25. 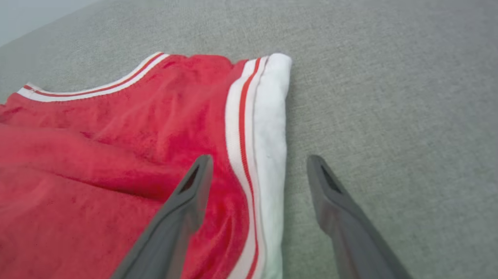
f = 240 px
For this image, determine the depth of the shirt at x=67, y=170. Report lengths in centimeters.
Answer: 16.1
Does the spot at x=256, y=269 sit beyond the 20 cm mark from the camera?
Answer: no
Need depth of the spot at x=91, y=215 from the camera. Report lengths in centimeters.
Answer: 14.0
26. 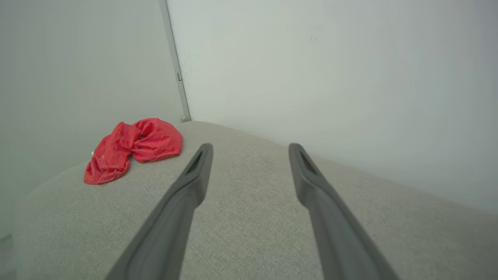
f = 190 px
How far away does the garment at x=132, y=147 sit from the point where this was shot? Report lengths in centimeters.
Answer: 45.9
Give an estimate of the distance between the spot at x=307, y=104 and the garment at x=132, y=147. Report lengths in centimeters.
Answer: 50.2
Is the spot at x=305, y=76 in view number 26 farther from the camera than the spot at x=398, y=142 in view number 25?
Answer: yes
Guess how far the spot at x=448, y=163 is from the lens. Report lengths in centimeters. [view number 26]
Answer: 42.6
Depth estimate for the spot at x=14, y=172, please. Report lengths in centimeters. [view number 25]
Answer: 16.4
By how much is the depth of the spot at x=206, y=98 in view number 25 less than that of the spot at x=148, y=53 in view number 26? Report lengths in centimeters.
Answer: 64.8
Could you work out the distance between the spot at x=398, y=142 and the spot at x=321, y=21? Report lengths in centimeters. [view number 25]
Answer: 11.9
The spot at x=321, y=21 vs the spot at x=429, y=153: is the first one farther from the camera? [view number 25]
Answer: yes
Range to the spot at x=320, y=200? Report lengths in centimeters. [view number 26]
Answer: 7.3
